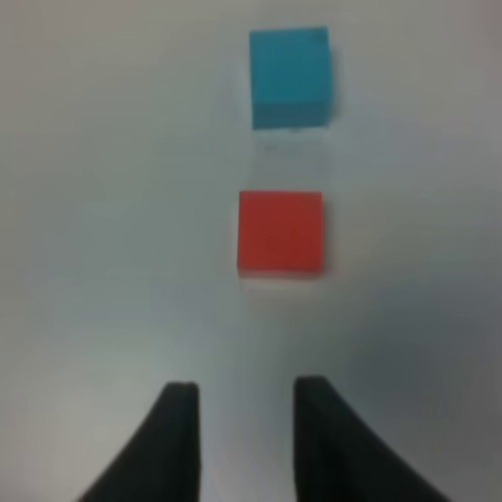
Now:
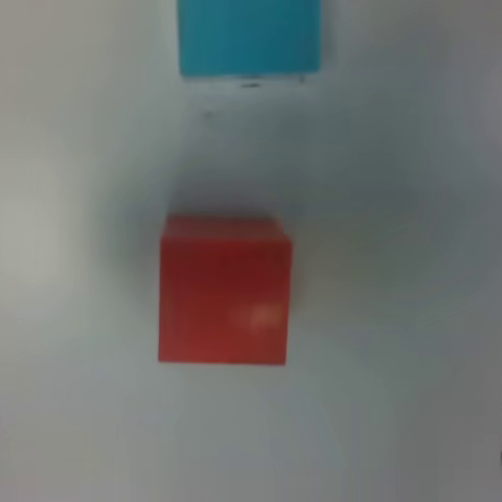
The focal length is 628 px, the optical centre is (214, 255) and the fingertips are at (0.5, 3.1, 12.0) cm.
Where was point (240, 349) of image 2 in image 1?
[290, 257]
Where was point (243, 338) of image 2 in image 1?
[292, 249]
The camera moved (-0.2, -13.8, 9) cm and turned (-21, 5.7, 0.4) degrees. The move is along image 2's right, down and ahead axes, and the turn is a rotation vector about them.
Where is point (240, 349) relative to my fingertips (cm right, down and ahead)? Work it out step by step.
In image 1: (290, 257)
Lens distortion: small
Corrected for the turn = (290, 257) rotated by (21, -5.7, -0.4) degrees = (229, 17)
Shift in y = 17 − 349 = -332 px
Pixels from centre = 17 − 255 = -238 px
Depth = (focal length × move down − pixels from centre × move ahead) ÷ shift = (628 × (-13.8) − (-238) × 9) ÷ (-332) = (-8666.4 − (-2142)) ÷ (-332) = -6524.4 ÷ (-332) = 19.7 cm
Right of the camera = (x − centre x) × depth ÷ focal length = (240 − 214) × 19.7 ÷ 628 = 0.8 cm
Down from the camera = (y − centre y) × depth ÷ focal length = (349 − 255) × 19.7 ÷ 628 = 2.9 cm
Offset = (right, down, depth) − fingertips = (0.8, 2.9, 19.7) − (0.5, 3.1, 12.0) = (0.3, -0.2, 7.7) cm
Between the fingers? no
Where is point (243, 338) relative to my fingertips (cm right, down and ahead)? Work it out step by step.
In image 1: (292, 249)
Lens distortion: small
Corrected for the turn = (292, 249) rotated by (21, -5.7, -0.4) degrees = (231, 7)
Shift in y = 7 − 338 = -331 px
Pixels from centre = 7 − 255 = -248 px
Depth = (focal length × move down − pixels from centre × move ahead) ÷ shift = (628 × (-13.8) − (-248) × 9) ÷ (-331) = (-8666.4 − (-2232)) ÷ (-331) = -6434.4 ÷ (-331) = 19.4 cm
Right of the camera = (x − centre x) × depth ÷ focal length = (243 − 214) × 19.4 ÷ 628 = 0.9 cm
Down from the camera = (y − centre y) × depth ÷ focal length = (338 − 255) × 19.4 ÷ 628 = 2.6 cm
Offset = (right, down, depth) − fingertips = (0.9, 2.6, 19.4) − (0.5, 3.1, 12.0) = (0.4, -0.5, 7.4) cm
Between the fingers? no
